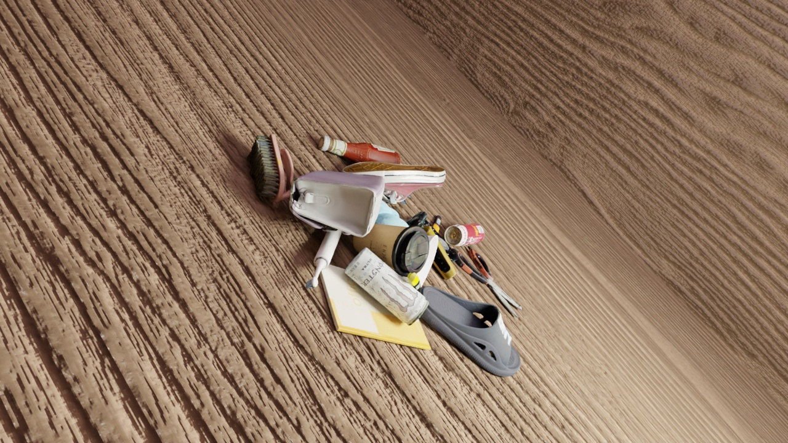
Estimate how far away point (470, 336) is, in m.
1.04
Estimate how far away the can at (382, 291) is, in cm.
96.8
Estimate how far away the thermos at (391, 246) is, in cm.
102.5
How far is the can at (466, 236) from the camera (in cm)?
141.5
